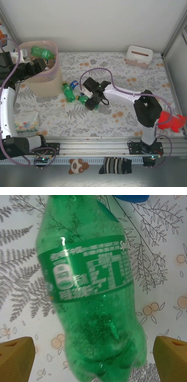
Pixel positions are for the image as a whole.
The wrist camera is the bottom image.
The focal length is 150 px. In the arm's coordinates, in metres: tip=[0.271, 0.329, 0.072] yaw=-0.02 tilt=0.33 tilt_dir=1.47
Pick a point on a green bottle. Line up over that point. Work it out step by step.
Green bottle: pixel (89, 284)
Going straight down, the gripper lands at: (94, 343)
Offset right in the image ≈ -0.003 m
Offset up in the image ≈ 0.037 m
Image right, in the arm's axes = (cos(yaw), sin(yaw)) = (cos(-0.02), sin(-0.02)) = (1.000, -0.020)
Image up, in the arm's axes = (-sin(yaw), cos(yaw)) = (0.020, 1.000)
Move = offset right · image right + offset up · image up = -0.003 · (1.000, -0.020) + 0.037 · (0.020, 1.000) = (-0.002, 0.037) m
Goal = tip + move = (0.271, 0.329) + (-0.002, 0.037) = (0.269, 0.366) m
Length of the move = √((-0.002)² + 0.037²) = 0.037 m
Lined up before the move (within 0.02 m)? 0.037 ≥ 0.02, so no
